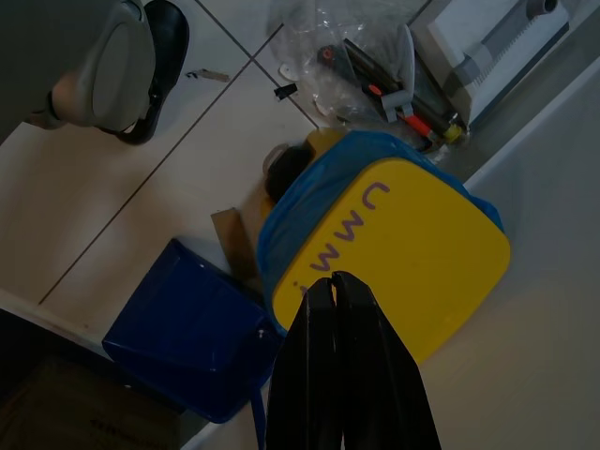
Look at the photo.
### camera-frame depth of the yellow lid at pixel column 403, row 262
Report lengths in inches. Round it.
~17 inches.

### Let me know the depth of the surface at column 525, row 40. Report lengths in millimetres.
~586 millimetres.

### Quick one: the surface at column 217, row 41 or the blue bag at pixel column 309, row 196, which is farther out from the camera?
The surface at column 217, row 41.

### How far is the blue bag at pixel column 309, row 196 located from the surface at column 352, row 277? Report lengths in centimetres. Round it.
~37 centimetres.

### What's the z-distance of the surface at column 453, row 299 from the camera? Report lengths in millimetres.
~476 millimetres.

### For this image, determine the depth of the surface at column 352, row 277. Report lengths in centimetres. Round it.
~10 centimetres.

